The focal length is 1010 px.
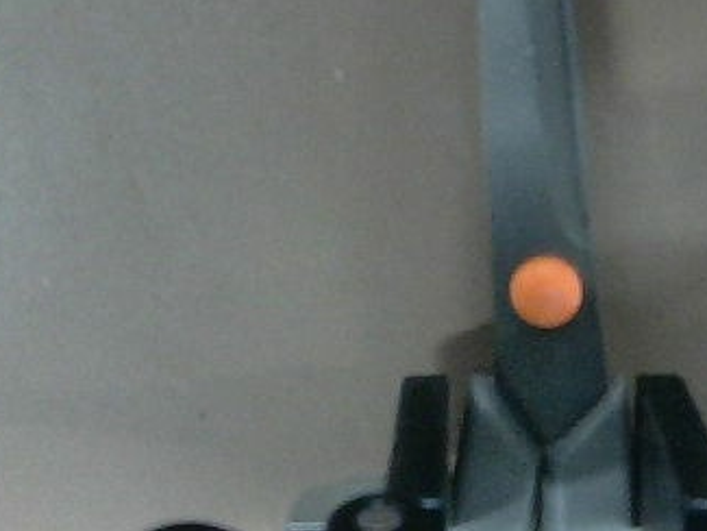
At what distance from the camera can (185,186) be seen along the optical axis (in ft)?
0.50

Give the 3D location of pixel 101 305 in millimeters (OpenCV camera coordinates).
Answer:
(-38, 6, 160)

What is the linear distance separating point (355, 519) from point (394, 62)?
65mm

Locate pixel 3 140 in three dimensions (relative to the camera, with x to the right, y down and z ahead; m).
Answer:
(-0.051, -0.019, 0.153)

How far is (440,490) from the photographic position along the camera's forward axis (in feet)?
0.38

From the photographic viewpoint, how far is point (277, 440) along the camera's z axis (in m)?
0.16

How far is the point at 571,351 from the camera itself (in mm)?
140

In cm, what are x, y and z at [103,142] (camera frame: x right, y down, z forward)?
(-3.6, -1.8, 15.1)

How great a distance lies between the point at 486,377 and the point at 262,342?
0.04m

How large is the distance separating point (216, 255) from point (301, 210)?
15 millimetres

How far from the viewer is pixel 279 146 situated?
0.15 meters

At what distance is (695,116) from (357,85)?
0.05 m

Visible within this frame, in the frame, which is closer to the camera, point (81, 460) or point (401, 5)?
point (401, 5)

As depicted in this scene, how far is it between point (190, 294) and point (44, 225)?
0.94 inches

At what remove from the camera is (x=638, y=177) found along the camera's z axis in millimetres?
143

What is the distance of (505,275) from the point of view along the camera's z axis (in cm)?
14.0

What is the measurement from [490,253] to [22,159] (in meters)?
0.07

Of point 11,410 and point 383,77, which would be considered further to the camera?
point 11,410

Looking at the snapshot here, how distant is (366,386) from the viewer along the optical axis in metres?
0.16

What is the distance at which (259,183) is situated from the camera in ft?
0.49
